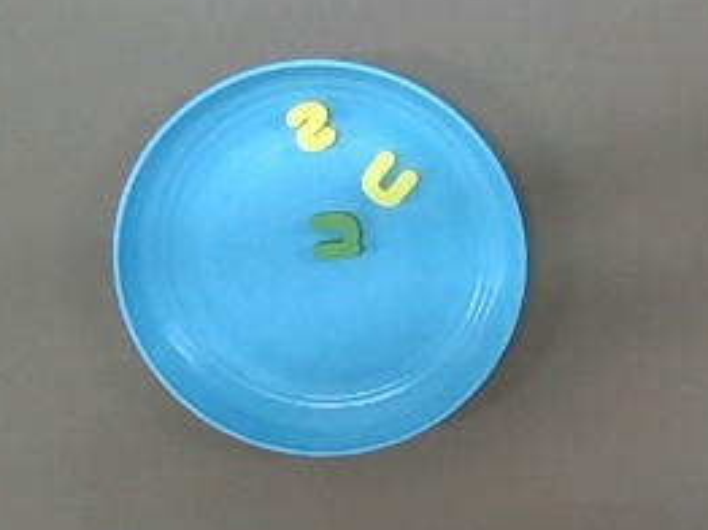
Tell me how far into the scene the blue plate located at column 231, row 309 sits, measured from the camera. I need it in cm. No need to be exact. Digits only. 54
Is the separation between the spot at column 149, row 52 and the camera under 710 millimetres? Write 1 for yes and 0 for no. 1
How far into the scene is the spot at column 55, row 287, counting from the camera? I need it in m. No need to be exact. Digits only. 0.55
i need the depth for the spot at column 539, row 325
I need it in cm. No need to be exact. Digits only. 54
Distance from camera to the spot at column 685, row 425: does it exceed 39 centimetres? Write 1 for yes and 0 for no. 1
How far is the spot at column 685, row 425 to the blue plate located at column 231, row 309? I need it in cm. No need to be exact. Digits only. 25
